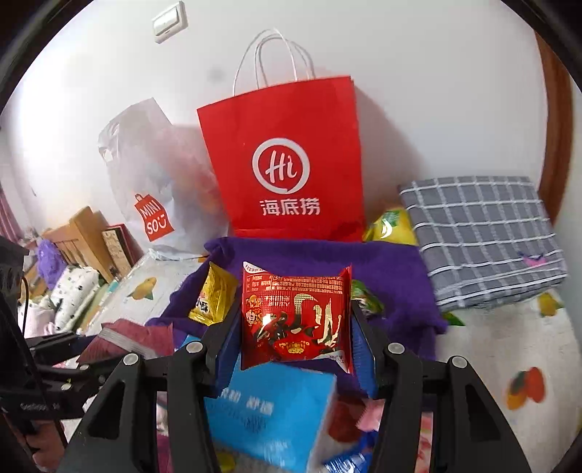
For my depth test, please say which of the spot at pixel (327, 316) and the red paper bag at (287, 163) is the farther object.

the red paper bag at (287, 163)

Need to know if the spot at pixel (382, 84) is further from the camera than the spot at pixel (231, 385). Write 1 for yes and 0 for no.

1

Relative to the camera, is the spot at pixel (207, 106) nearer than the spot at pixel (160, 337)? Write 1 for yes and 0 for no.

0

From the spot at pixel (382, 84), how far is the red paper bag at (287, 163)? A rough figure will do.

22 cm

